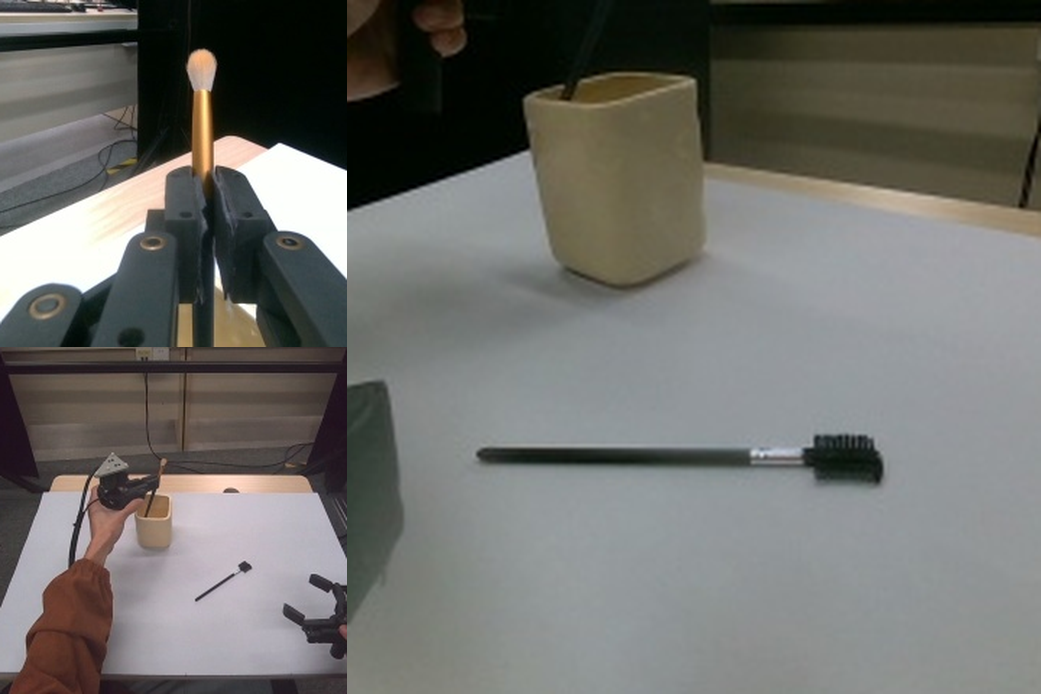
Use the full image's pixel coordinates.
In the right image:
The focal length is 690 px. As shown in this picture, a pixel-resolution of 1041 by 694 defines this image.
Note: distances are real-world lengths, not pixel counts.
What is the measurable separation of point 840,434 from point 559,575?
0.412ft

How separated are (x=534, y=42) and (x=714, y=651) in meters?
1.007

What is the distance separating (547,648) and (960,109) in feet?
4.943

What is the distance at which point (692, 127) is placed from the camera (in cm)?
40.1

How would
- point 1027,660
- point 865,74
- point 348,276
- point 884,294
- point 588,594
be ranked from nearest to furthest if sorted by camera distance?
point 1027,660 < point 588,594 < point 884,294 < point 348,276 < point 865,74

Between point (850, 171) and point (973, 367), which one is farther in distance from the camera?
point (850, 171)

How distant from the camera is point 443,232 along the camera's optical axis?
0.541 metres

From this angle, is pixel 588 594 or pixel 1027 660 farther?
pixel 588 594

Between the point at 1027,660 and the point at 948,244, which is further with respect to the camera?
the point at 948,244

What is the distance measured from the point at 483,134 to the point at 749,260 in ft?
2.295

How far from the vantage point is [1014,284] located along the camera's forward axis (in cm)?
38.3

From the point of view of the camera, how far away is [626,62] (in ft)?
3.907

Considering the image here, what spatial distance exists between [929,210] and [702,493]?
372 mm

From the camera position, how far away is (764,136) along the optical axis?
5.798 ft

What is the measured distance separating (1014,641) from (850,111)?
61.54 inches

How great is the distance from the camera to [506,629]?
0.211m

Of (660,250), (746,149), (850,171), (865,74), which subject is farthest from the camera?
(746,149)

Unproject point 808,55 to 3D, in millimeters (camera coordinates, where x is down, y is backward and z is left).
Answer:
(-673, -1599, -264)

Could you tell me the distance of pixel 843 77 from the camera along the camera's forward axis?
1575mm

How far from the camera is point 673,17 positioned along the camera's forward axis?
4.130 feet

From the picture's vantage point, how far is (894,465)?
10.40 inches

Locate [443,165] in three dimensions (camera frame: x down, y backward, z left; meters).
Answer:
(-0.257, -0.961, 0.356)

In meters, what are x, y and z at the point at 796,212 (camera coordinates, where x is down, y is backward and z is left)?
(-0.098, -0.508, -0.075)
